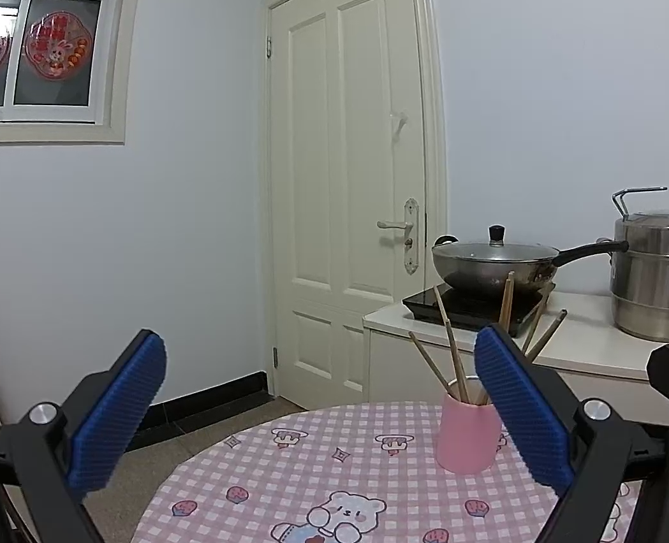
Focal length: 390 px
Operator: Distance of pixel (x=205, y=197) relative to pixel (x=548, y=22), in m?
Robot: ~1.53 meters
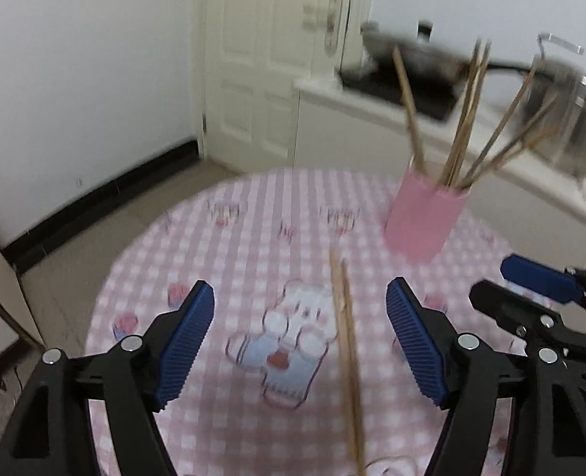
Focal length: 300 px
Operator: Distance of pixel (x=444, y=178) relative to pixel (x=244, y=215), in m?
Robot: ~0.25 meters
